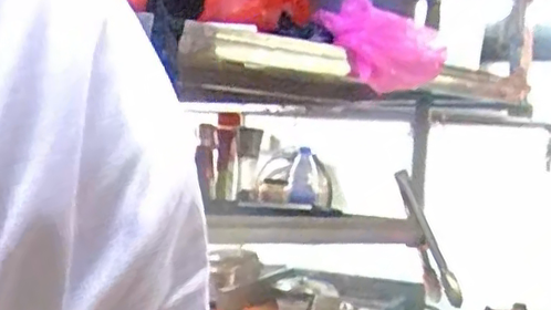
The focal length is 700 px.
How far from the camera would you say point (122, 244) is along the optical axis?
223 mm

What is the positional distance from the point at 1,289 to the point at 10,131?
0.150 ft

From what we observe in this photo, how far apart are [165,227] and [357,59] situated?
3.099 ft

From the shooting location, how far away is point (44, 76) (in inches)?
8.34

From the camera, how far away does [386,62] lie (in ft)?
3.803

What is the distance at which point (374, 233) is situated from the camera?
1.457 metres

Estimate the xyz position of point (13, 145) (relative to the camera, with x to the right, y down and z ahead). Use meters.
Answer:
(-0.076, -0.003, 0.205)

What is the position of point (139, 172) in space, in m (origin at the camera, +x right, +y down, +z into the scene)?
(-0.045, 0.006, 0.231)

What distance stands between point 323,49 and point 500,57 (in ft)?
1.218

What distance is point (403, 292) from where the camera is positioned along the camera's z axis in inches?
111.53

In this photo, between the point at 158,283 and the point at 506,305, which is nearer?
the point at 158,283

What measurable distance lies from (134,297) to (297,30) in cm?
92.5

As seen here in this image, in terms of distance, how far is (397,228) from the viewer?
1.390 meters

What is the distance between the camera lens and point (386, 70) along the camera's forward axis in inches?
45.50

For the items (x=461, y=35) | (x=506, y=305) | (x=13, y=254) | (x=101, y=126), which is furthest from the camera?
(x=506, y=305)

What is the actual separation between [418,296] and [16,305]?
2.797m

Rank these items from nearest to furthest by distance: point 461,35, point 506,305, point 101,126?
point 101,126 → point 461,35 → point 506,305

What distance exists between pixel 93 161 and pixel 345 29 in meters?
0.945

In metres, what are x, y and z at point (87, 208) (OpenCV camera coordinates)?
(-0.058, 0.017, 0.217)

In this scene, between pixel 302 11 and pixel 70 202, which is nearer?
pixel 70 202

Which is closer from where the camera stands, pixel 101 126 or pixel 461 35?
pixel 101 126

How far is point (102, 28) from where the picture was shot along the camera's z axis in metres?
0.231

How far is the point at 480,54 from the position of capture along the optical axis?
1.301 metres
